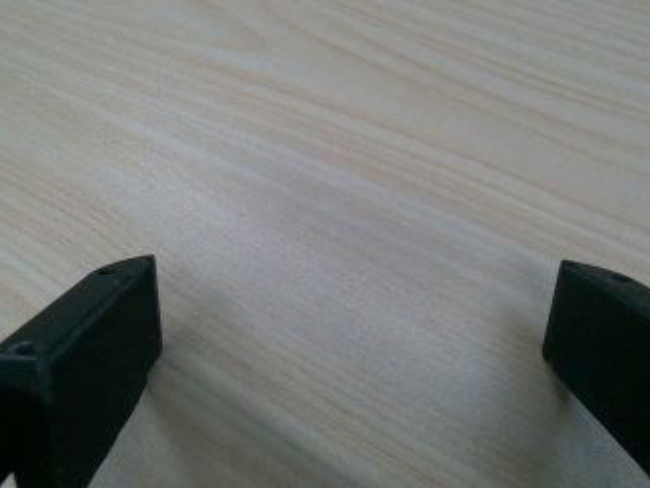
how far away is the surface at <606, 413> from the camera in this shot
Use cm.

7.4 centimeters.

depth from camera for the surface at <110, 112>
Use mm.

131 millimeters.

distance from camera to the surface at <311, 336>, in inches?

4.0 inches.

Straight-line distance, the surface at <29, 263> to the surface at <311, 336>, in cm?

7.3 centimeters.

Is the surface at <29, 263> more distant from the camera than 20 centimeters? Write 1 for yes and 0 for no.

0

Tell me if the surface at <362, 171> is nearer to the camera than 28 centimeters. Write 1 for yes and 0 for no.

1

